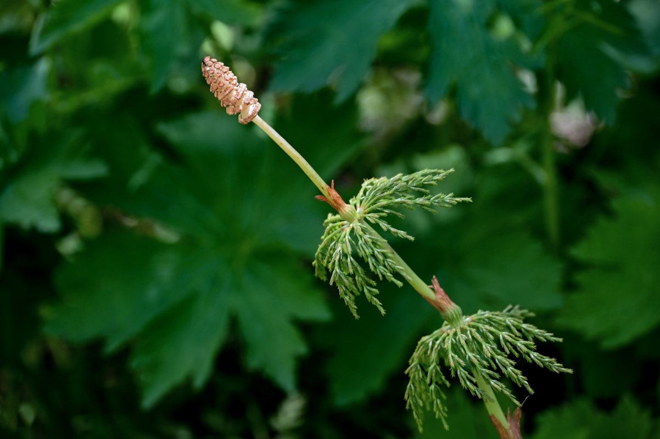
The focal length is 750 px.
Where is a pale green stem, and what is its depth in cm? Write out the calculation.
Pixel: (349, 212)
Opposite edges: (256, 117), (434, 297)
Span in pixels = √((434 - 256)² + (297 - 117)²) = 253 px
Actual span ≈ 7.8 cm
Distance from the camera = focal length × actual span / span in pixels = 750 × 7.8 / 253 = 23.1 cm
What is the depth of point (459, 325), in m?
0.25
